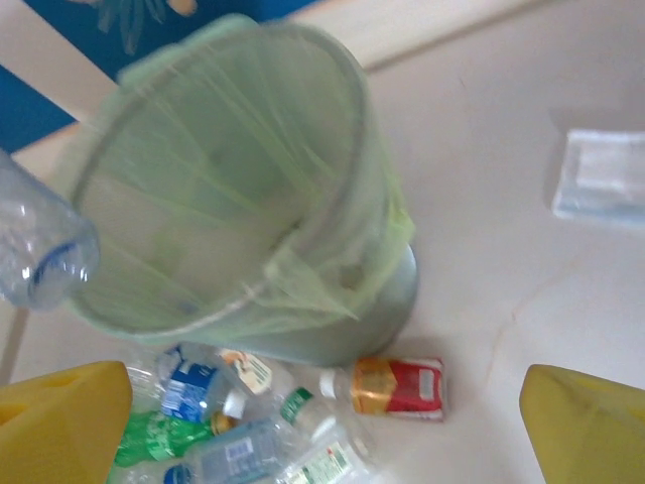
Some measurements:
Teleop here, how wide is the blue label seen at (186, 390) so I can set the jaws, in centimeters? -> 4.5 centimeters.
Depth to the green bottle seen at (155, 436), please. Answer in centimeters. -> 46.2 centimeters.
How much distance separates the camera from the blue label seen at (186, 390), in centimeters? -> 43.5 centimeters.
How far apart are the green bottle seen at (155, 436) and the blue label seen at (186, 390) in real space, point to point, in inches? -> 3.3 inches.
